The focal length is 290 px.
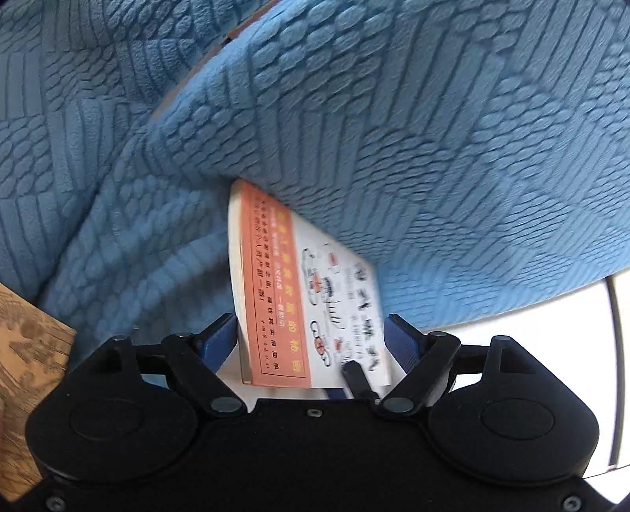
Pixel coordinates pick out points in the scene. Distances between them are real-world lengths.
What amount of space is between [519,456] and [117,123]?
0.231 metres

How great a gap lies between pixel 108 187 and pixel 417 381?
0.177 m

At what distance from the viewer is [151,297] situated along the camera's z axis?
152mm

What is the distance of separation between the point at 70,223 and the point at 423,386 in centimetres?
17.8

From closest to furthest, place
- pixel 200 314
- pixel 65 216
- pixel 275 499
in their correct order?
pixel 275 499 < pixel 65 216 < pixel 200 314

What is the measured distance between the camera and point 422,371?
7.4 cm

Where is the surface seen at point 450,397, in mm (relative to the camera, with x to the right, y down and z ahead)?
(33, 35, 59)

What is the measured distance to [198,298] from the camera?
0.179 m

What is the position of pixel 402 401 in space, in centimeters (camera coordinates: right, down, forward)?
(2.1, 3.6, 6.1)

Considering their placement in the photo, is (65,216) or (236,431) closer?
(236,431)

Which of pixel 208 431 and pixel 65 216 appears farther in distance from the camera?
pixel 65 216

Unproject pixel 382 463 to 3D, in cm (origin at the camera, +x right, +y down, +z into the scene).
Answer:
(1.3, 4.0, 4.3)

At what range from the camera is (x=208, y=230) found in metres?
0.189

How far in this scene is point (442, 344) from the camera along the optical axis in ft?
0.297

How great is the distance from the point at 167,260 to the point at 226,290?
4.8 cm

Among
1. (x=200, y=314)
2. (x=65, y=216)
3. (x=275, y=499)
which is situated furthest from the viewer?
(x=200, y=314)

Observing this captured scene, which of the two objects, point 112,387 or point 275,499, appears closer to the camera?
point 275,499

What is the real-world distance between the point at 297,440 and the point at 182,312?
141 mm

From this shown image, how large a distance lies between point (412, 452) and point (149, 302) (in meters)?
0.157

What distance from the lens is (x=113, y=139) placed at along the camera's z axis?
142 mm

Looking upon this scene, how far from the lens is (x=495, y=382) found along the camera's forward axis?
6.1 centimetres

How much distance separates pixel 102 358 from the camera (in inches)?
2.86

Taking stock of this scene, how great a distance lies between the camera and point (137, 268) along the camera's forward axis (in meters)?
0.148
